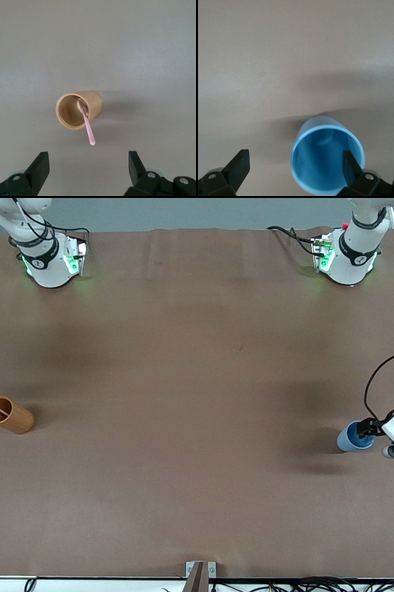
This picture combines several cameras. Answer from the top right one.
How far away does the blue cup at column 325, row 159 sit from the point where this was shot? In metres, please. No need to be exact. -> 0.22 metres
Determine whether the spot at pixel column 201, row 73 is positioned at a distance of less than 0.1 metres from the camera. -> no
